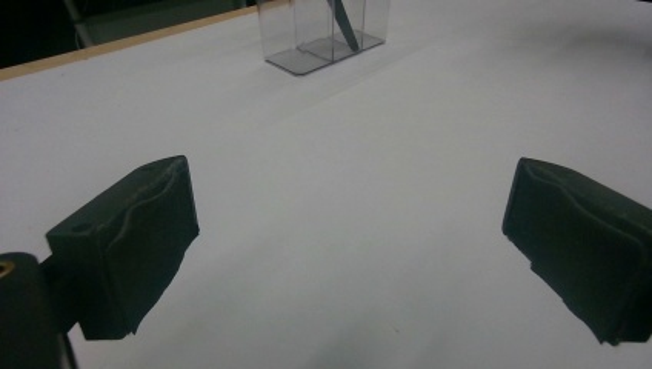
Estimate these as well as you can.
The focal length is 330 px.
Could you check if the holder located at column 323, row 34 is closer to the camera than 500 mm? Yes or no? yes
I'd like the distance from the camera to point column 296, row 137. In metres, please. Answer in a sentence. The range from the camera to point column 296, row 137 is 0.24 m.
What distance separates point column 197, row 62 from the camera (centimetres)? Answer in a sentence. The estimated depth of point column 197, row 62 from the camera is 35 cm.
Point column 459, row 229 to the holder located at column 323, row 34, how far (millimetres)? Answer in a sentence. The Euclidean distance from point column 459, row 229 to the holder located at column 323, row 34 measures 221 mm.
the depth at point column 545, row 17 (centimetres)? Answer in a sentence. Looking through the camera, point column 545, row 17 is about 44 cm away.
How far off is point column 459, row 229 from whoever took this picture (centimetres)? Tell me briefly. The depth of point column 459, row 229 is 18 cm.
